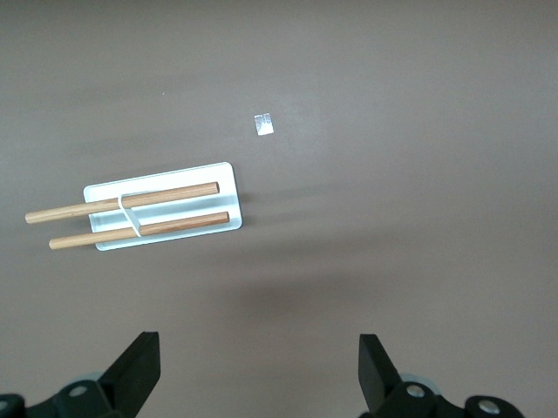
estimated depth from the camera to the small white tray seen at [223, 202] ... 21.1 in.
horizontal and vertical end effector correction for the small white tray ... Left: 3.2 in, up: 1.8 in.
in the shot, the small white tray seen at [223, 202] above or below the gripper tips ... Above.
